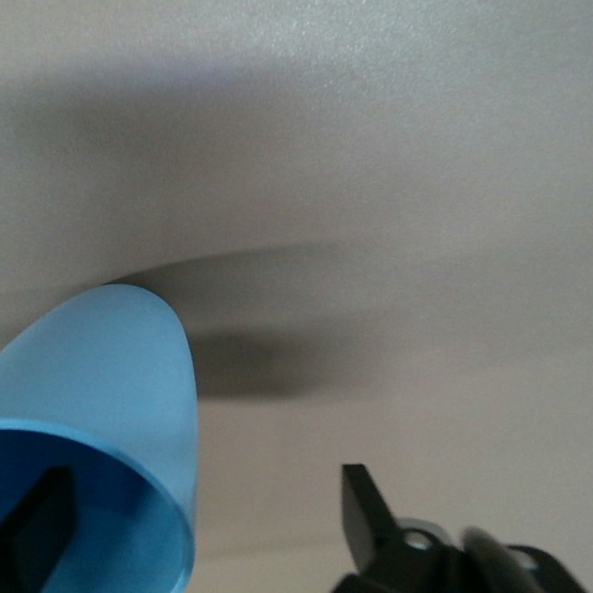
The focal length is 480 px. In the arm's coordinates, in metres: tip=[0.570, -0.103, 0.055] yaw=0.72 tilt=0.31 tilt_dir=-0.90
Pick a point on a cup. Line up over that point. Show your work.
Cup: pixel (89, 383)
Spot straight below the gripper: (217, 373)
Gap right in the picture ≈ -0.029 m
Gap up in the picture ≈ 0.051 m, ignoring height (the point only appears below the landing spot because of the viewpoint)
Picture right, in the arm's axes = (cos(yaw), sin(yaw)) = (cos(0.72), sin(0.72)) = (0.752, 0.659)
Picture up, in the arm's axes = (-sin(yaw), cos(yaw)) = (-0.659, 0.752)
Move = gap right × picture right + gap up × picture up = -0.029 × (0.752, 0.659) + 0.051 × (-0.659, 0.752) = (-0.055, 0.019) m
Goal = tip + move = (0.570, -0.103) + (-0.055, 0.019) = (0.515, -0.084) m
Distance to move = √((-0.055)² + 0.019²) = 0.058 m
Lined up before the move (within 0.02 m)? 0.058 ≥ 0.02, so no
